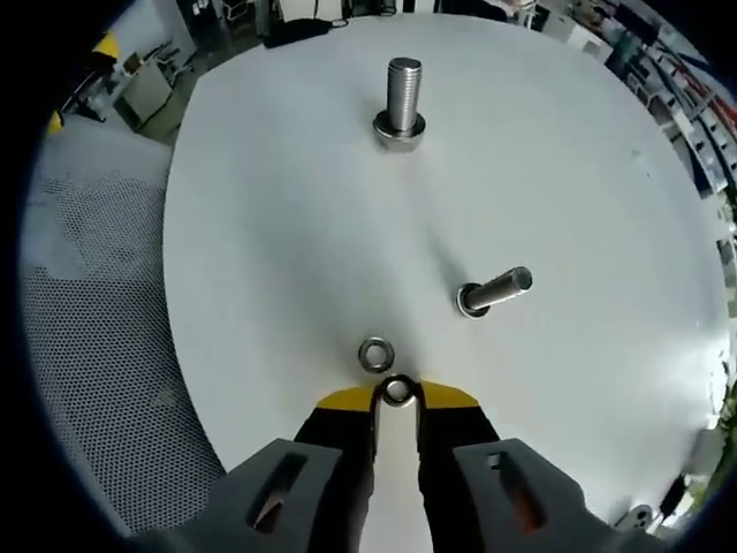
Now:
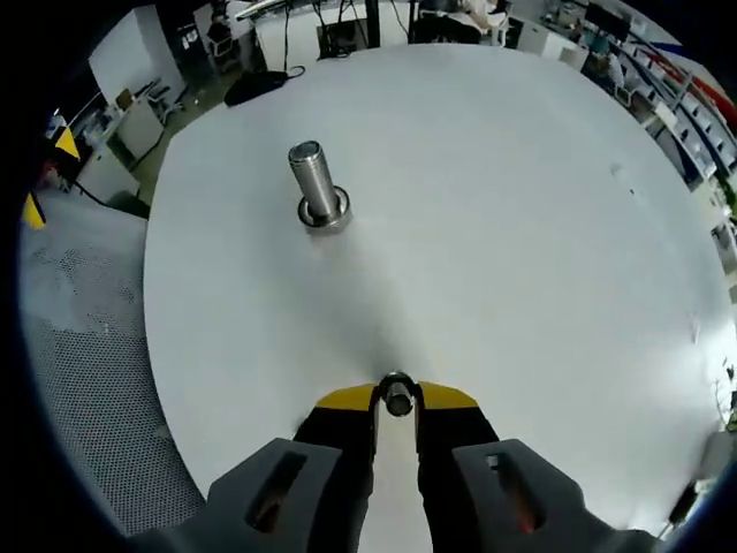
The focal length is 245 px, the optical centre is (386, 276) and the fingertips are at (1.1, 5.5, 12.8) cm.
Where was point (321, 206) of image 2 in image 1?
[402, 120]
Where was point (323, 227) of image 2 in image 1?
[399, 139]
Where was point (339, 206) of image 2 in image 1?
[416, 126]
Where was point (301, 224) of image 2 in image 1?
[371, 138]
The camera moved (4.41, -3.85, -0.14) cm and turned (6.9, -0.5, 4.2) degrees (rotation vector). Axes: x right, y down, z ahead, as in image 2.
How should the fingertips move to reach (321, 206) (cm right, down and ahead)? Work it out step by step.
Match in image 1: (402, 120)
Lens distortion: large, but it has little effect on this depth
With the camera's turn undone = (402, 120) rotated by (-6.9, 0.5, -4.2) degrees = (393, 158)
Parallax in x = 393 − 321 = 72 px
Pixels from centre = 393 − 386 = 7 px
Depth = (focal length × move right − pixels from centre × move ahead) / parallax = (245 × 4.41 − 7 × (-0.14)) / 72 = (1080.45 − (-0.98)) / 72 = 1081.43 / 72 = 15.0 cm
Right of the camera ≈ -4.2 cm
Down from the camera ≈ -4.5 cm
Offset = (right, down, depth) − fingertips = (-4.2, -4.5, 15.0) − (1.1, 5.5, 12.8) = (-5.3, -10.0, 2.2) cm
Between the fingers? no
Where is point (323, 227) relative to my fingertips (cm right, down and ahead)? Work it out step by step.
Match in image 1: (399, 139)
Lens distortion: large, but it has little effect on this depth
With the camera's turn undone = (399, 139) rotated by (-6.9, 0.5, -4.2) degrees = (392, 175)
Parallax in x = 392 − 323 = 69 px
Pixels from centre = 392 − 386 = 6 px
Depth = (focal length × move right − pixels from centre × move ahead) / parallax = (245 × 4.41 − 6 × (-0.14)) / 69 = (1080.45 − (-0.84)) / 69 = 1081.29 / 69 = 15.7 cm
Right of the camera ≈ -4.2 cm
Down from the camera ≈ -3.3 cm
Offset = (right, down, depth) − fingertips = (-4.2, -3.3, 15.7) − (1.1, 5.5, 12.8) = (-5.3, -8.8, 2.9) cm
Between the fingers? no
